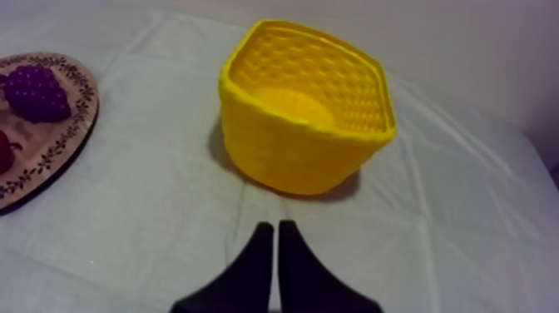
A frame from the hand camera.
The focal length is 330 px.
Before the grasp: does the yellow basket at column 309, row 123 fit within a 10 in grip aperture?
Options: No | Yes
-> Yes
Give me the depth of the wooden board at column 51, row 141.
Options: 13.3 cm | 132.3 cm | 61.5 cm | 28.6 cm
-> 28.6 cm
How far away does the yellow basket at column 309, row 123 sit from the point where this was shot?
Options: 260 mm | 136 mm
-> 260 mm
